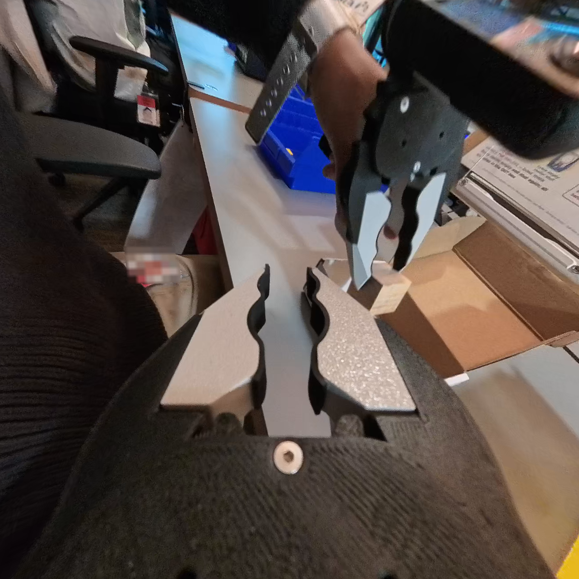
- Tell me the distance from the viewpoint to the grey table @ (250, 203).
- I'd estimate 39.6 centimeters.
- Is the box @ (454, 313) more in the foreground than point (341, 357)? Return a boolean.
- False
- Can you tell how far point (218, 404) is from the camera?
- It's about 6.4 centimeters away.
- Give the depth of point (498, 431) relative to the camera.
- 27.3 centimeters or so.
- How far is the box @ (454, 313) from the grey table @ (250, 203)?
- About 32.4 centimeters.
